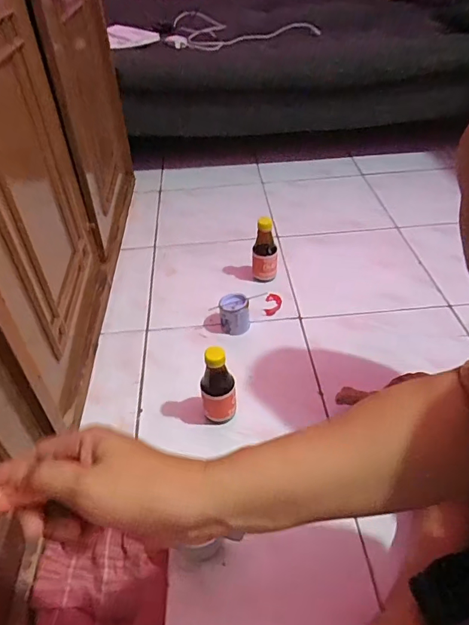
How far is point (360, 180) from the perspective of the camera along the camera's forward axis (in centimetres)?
136.1

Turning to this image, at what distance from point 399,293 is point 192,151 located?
2.701 ft

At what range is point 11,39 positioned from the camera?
634mm

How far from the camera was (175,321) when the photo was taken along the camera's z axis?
89.6cm

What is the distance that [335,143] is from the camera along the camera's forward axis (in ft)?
4.873

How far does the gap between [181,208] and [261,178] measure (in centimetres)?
32.2

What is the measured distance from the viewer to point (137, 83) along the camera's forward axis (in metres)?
1.278

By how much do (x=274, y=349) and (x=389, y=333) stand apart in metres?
0.229

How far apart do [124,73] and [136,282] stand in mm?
657

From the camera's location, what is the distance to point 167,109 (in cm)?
132.2

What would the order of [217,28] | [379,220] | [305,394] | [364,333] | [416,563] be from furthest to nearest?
[217,28] → [379,220] → [364,333] → [305,394] → [416,563]

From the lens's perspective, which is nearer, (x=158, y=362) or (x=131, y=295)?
(x=158, y=362)

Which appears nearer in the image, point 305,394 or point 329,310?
point 305,394

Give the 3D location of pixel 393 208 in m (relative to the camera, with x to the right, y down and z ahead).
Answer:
(0.418, -0.275, 1.201)

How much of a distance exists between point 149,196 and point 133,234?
171 millimetres

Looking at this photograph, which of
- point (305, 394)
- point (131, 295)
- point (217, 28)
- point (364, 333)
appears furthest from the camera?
point (217, 28)

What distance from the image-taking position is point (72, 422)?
68.0cm

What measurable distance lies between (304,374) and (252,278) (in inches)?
11.58

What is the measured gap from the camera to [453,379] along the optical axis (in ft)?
1.184

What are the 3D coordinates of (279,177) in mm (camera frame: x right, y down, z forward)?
(138, -418, 1412)

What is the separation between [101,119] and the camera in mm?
1167

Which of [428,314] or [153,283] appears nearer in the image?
[428,314]

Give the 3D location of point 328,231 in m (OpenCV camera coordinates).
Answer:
(0.239, -0.206, 1.157)
